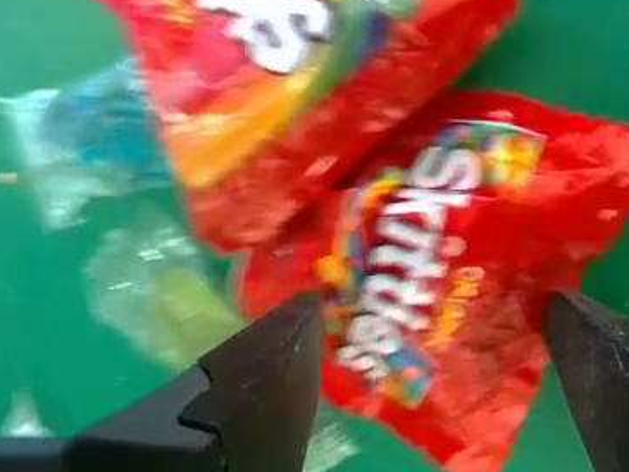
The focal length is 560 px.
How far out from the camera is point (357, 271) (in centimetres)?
10.6

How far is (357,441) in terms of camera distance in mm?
132

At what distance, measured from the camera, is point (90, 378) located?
0.17 meters

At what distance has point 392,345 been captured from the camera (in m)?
0.11

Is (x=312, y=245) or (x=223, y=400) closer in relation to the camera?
(x=223, y=400)

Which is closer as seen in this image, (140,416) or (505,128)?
(140,416)

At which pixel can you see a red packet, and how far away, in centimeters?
[445, 273], 9.9 centimeters

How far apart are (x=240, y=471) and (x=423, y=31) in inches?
2.94

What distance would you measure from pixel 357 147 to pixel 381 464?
0.07m

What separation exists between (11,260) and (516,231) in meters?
0.15

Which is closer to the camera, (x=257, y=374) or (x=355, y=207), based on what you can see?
(x=257, y=374)

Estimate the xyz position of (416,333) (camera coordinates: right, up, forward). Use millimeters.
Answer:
(19, -18, 104)

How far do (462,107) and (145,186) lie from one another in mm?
85

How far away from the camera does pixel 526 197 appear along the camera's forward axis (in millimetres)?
93

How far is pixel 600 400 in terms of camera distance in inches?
3.24

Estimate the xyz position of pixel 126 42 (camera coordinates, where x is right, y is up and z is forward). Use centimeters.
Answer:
(-4.7, 4.9, 15.0)

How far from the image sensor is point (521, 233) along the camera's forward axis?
9.5 cm

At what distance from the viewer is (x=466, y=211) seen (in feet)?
0.31
